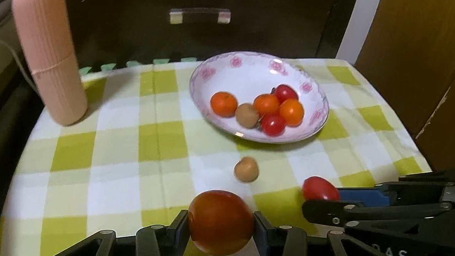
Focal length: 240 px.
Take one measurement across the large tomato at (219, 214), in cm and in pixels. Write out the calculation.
Physical span ≈ 3.9 cm
Endpoints: (217, 190), (225, 255)
Span in pixels = sqrt((225 - 217)^2 + (255 - 190)^2) = 65 px
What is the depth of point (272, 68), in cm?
33.8
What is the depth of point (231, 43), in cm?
35.7
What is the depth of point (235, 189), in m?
0.237
